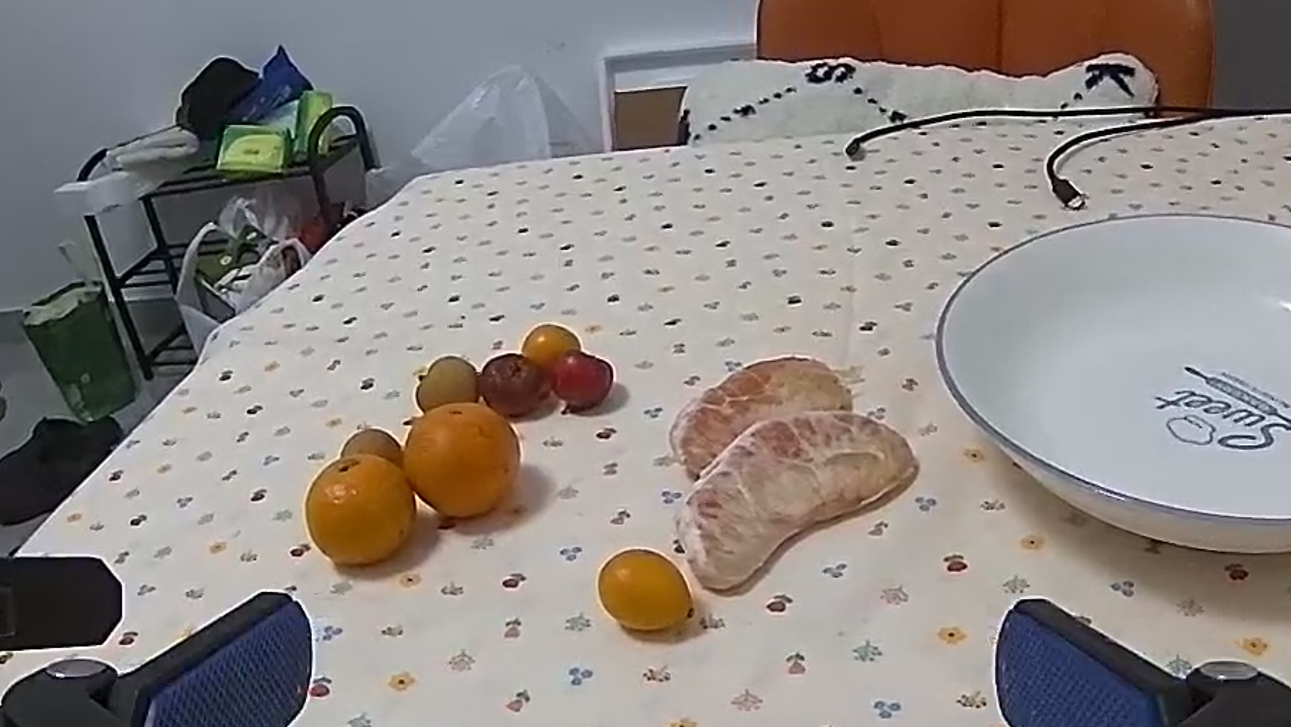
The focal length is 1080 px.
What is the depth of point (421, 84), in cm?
204.1
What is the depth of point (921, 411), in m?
0.39
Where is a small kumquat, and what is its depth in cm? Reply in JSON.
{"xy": [644, 588], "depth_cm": 30.9}
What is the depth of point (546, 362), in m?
0.45
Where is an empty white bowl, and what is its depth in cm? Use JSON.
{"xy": [1222, 384], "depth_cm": 36.2}
